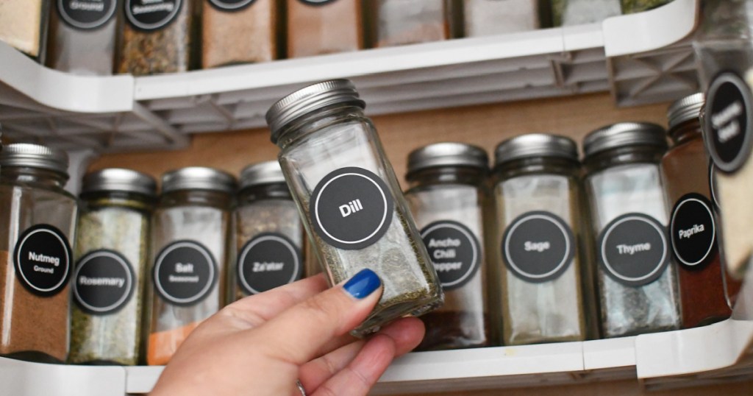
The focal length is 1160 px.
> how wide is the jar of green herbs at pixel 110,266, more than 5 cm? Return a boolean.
False
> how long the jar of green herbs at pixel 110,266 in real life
About 10.3 cm.
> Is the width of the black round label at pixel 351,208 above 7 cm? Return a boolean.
False
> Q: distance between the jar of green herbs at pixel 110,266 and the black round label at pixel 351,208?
About 16.3 cm.
